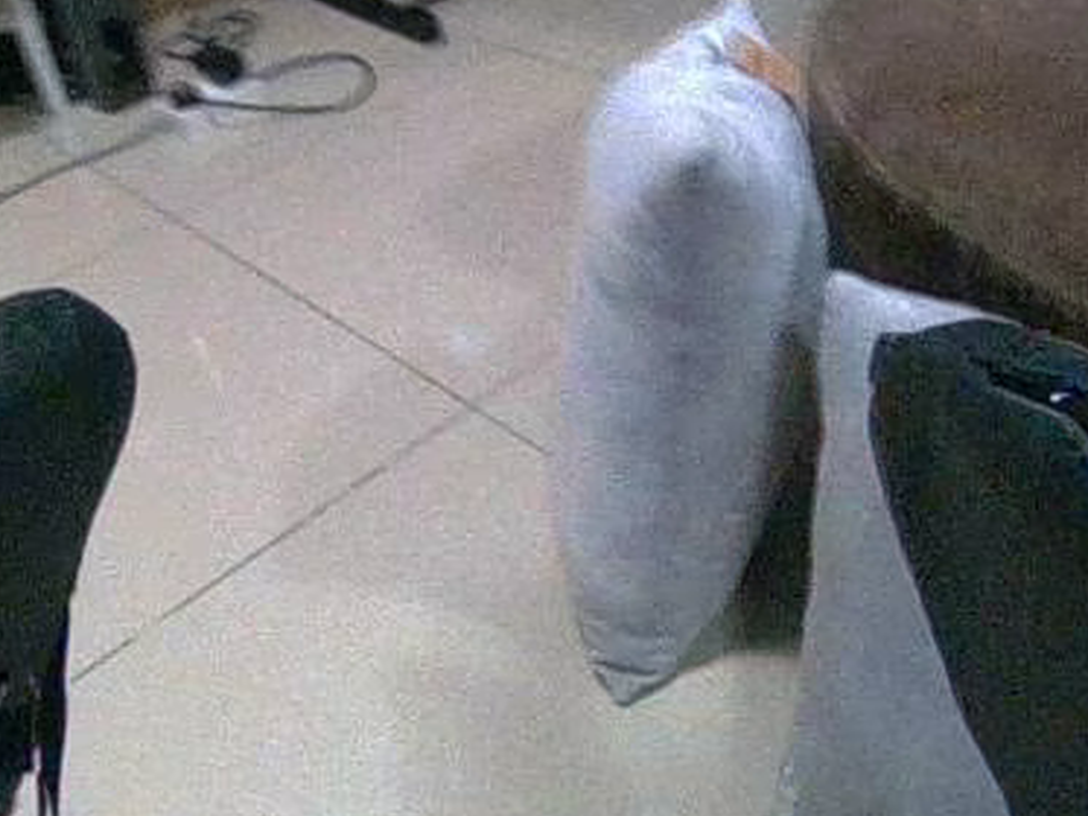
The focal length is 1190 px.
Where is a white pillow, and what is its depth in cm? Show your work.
Pixel: (678, 336)
Endpoints: (563, 337), (789, 361)
Size in the image = √((789 - 563)² + (361 - 337)²) = 227 px
True size ≈ 13.4 cm
Depth = focal length × true size / size in the image = 1190 × 13.4 / 227 = 70.2 cm
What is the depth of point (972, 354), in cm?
8.8
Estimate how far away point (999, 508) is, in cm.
8.2
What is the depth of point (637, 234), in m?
0.640
